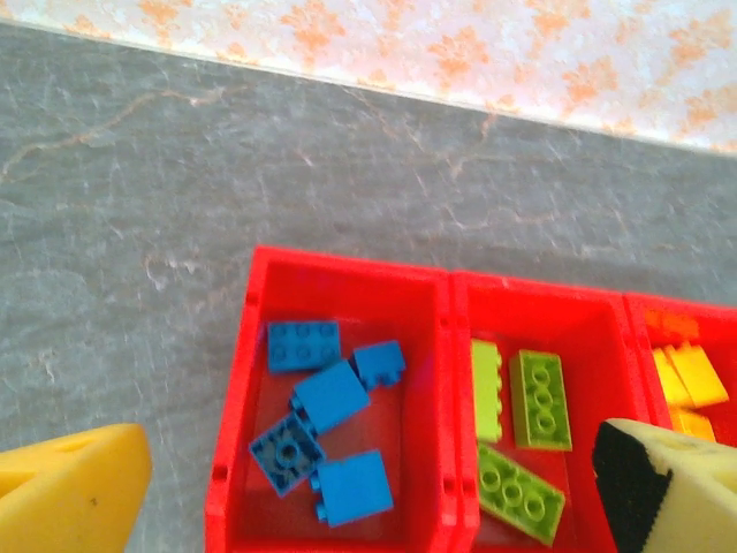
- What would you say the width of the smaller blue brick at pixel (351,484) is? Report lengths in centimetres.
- Just about 3.9 centimetres.
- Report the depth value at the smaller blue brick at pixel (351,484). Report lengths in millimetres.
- Looks like 259 millimetres.
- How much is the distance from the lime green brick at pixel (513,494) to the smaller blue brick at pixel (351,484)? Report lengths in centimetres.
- Around 10.6 centimetres.
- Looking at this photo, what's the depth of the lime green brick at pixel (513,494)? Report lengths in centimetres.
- Depth: 28.4 centimetres.
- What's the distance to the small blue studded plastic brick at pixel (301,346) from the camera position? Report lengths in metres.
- 0.302 metres.
